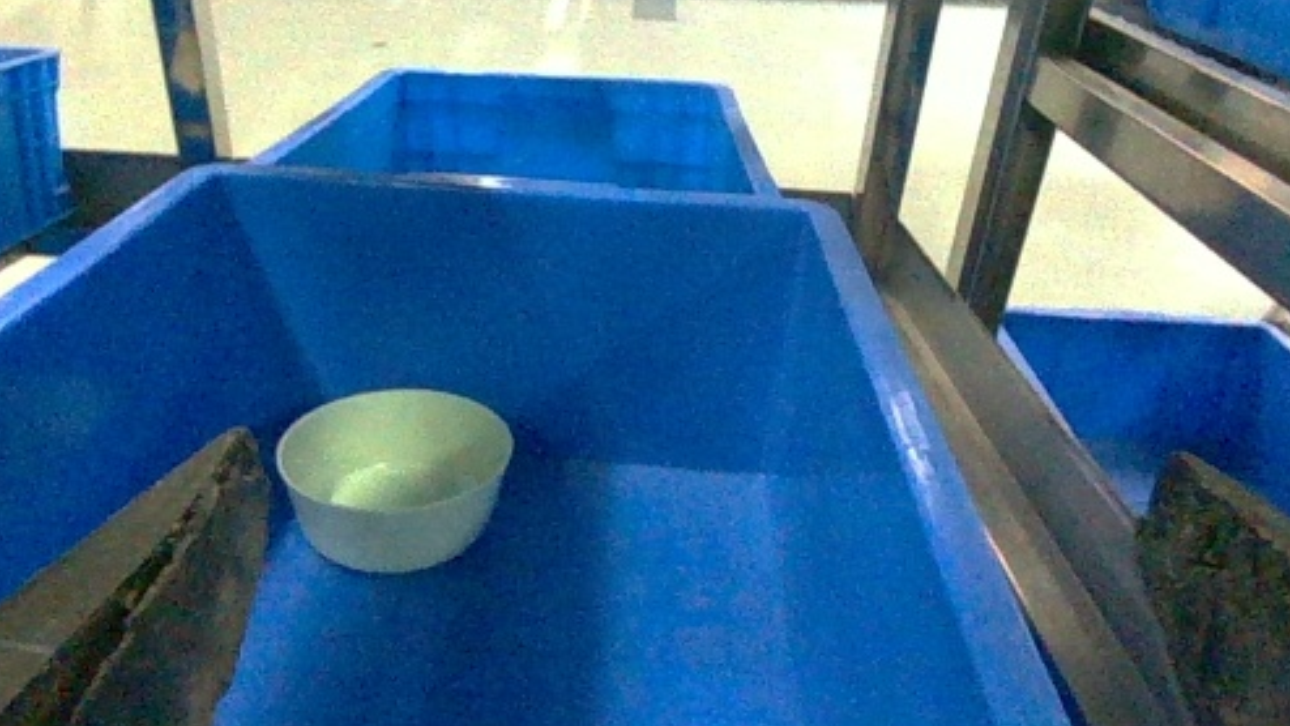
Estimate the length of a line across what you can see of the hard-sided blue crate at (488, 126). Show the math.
True size ≈ 32.5 cm
Opposite edges: (316, 119), (749, 139)
Apparent size = √((749 − 316)² + (139 − 119)²) = 433 px
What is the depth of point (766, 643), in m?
0.493
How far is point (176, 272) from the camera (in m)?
0.528
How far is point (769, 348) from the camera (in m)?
0.589
